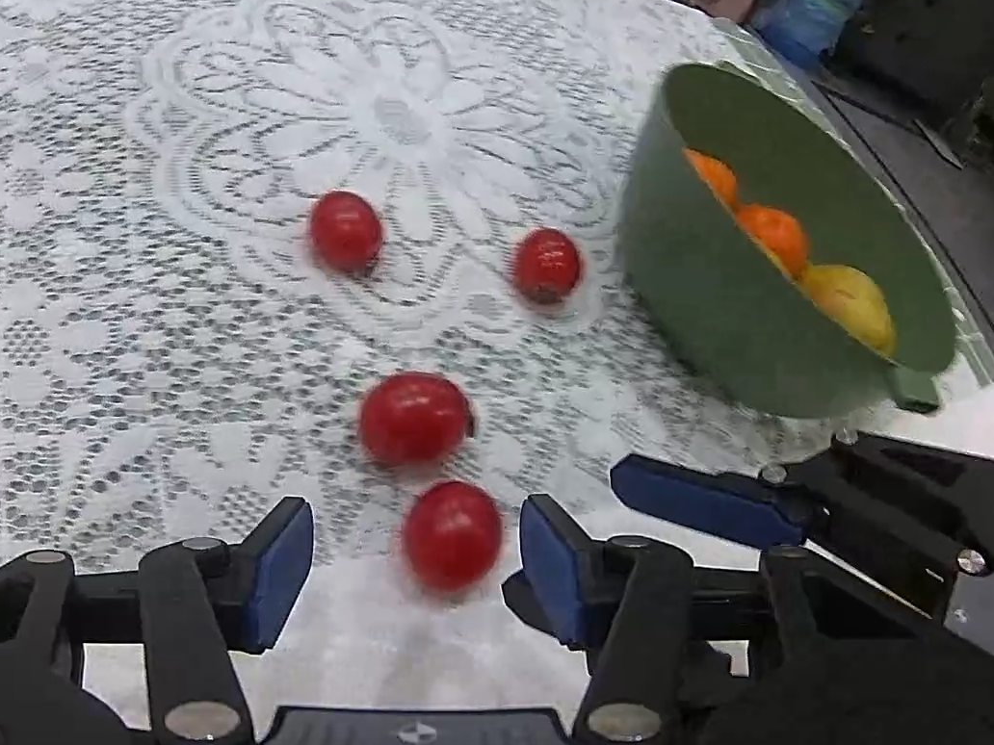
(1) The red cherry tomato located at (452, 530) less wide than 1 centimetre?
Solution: no
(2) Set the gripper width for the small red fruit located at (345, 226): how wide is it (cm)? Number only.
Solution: 2.7
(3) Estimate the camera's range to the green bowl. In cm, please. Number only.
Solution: 26.2
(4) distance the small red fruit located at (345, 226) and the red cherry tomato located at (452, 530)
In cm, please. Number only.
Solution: 11.7
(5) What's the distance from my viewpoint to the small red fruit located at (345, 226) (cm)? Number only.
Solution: 25.6
